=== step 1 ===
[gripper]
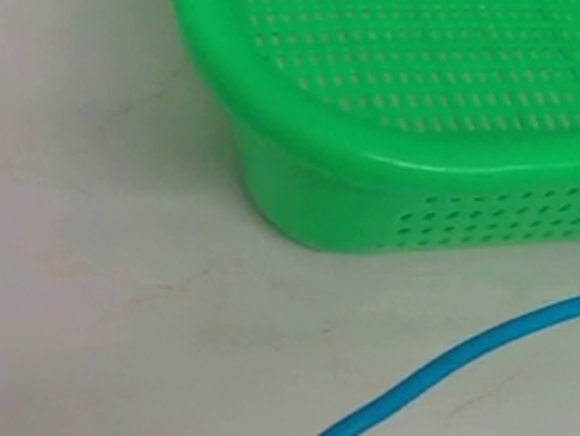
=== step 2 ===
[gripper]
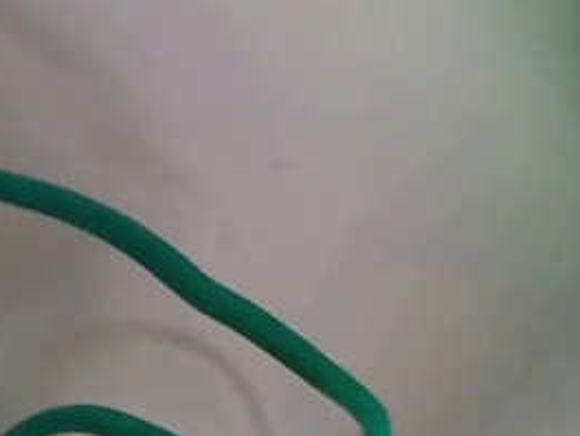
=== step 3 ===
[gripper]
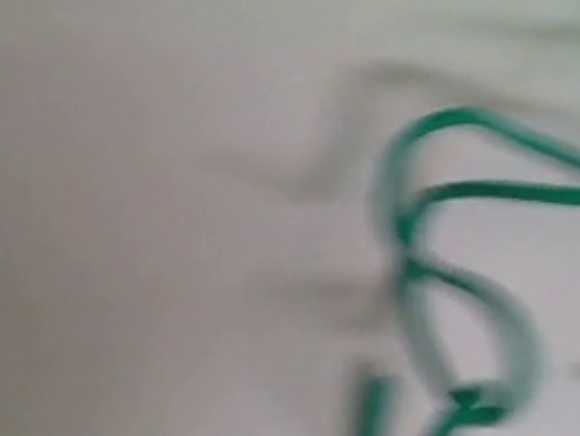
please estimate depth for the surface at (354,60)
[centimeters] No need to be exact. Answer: 15 centimeters.
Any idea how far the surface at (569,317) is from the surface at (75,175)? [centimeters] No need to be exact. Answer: Somewhere around 10 centimeters.
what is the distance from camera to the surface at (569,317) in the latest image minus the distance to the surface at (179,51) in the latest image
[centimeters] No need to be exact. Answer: I'd say 3 centimeters.
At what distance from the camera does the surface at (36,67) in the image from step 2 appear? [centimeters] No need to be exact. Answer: Maybe 11 centimeters.
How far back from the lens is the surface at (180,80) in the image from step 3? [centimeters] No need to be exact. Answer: It's about 14 centimeters away.
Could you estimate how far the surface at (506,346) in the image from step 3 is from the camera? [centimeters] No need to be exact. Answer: The surface at (506,346) in the image from step 3 sits about 17 centimeters away.
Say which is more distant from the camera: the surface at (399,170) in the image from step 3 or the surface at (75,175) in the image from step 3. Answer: It's the surface at (399,170) in the image from step 3.
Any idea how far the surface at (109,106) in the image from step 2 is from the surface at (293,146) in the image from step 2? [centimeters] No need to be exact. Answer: The distance is about 4 centimeters.
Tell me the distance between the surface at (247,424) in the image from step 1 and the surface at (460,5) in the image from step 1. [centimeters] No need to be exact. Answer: Roughly 21 centimeters.
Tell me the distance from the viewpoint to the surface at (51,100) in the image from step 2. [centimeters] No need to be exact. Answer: 11 centimeters or so.
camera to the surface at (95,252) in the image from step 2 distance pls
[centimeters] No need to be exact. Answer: 12 centimeters.
